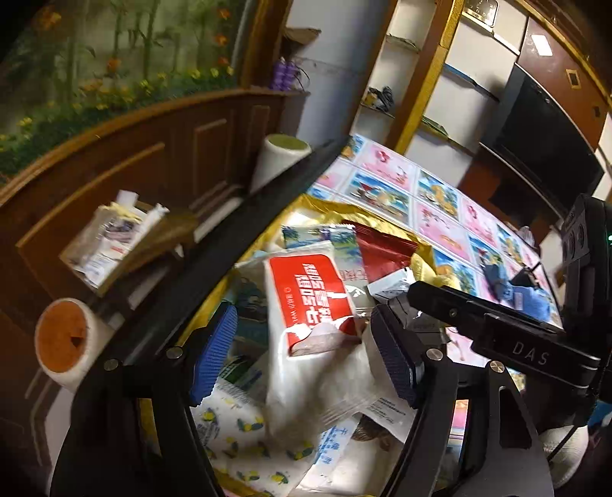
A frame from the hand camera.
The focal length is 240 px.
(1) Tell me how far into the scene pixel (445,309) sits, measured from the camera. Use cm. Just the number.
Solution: 11.6
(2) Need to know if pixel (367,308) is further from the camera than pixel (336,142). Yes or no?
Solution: no
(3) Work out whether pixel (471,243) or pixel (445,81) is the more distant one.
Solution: pixel (445,81)
